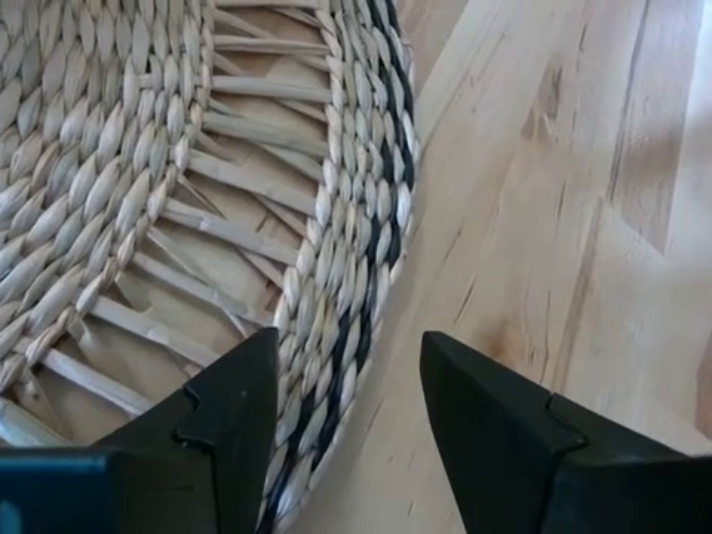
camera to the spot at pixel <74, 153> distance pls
10.2 cm, roughly.
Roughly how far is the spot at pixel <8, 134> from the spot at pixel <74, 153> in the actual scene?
Approximately 1.4 cm.
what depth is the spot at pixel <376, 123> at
I'd estimate 14.7 cm.
